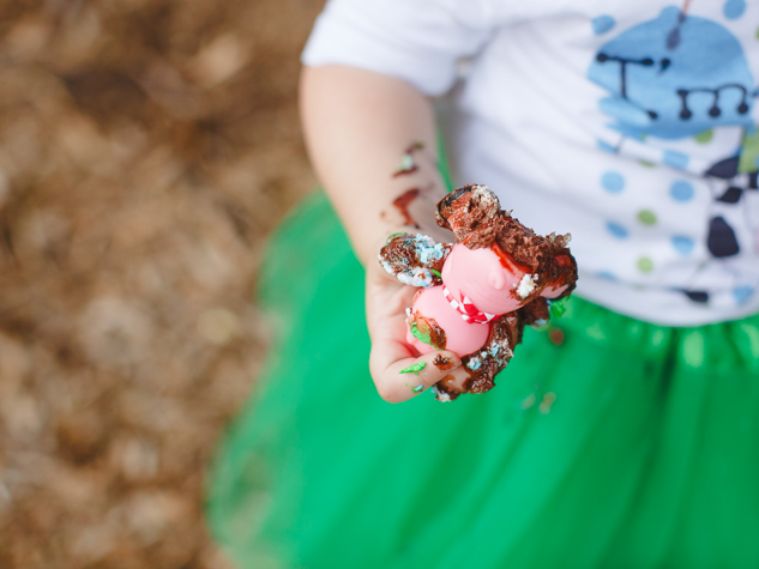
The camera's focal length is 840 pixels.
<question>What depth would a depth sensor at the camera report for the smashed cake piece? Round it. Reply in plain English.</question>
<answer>The depth of the smashed cake piece is 29 cm.</answer>
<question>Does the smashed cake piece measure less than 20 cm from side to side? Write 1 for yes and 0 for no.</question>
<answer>1</answer>
